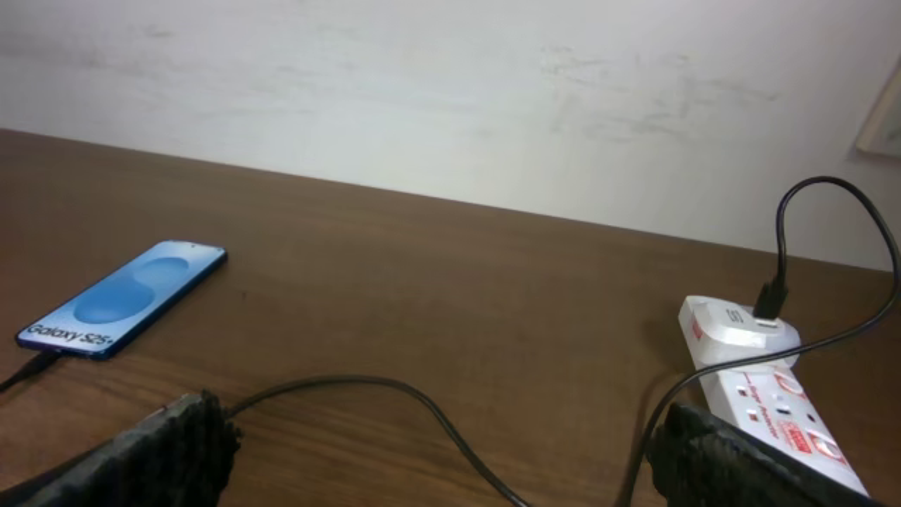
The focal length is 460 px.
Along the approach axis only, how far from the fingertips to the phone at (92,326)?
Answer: 21.6 cm
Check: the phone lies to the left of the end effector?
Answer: Yes
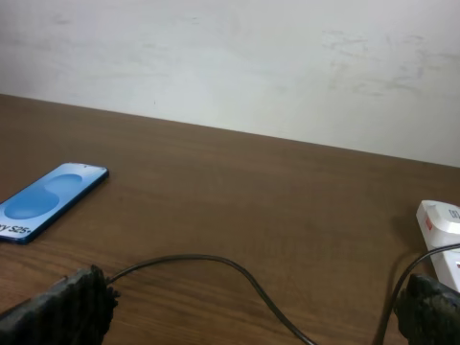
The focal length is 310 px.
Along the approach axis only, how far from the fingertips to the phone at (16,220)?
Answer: 21.7 cm
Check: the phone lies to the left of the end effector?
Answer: Yes
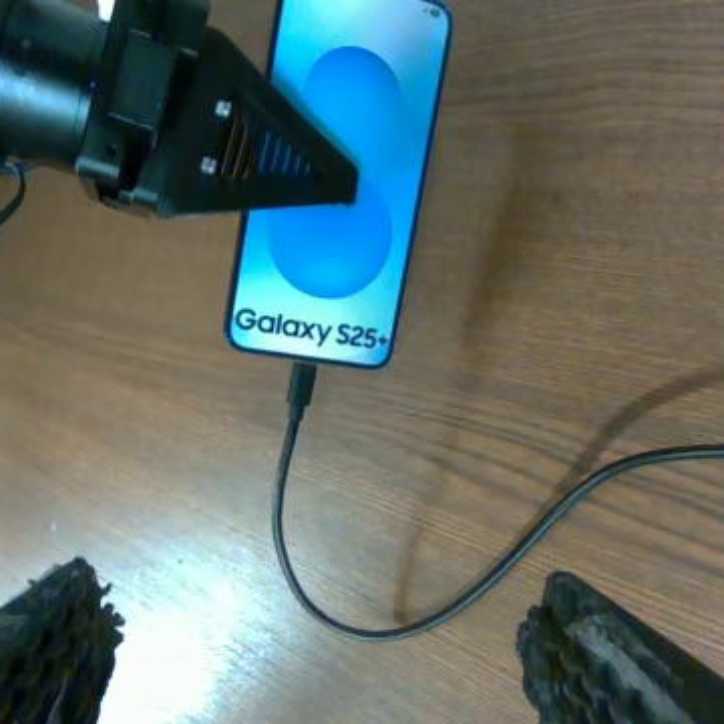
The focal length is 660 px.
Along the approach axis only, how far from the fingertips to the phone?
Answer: 21.7 cm
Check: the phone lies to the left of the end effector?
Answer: No
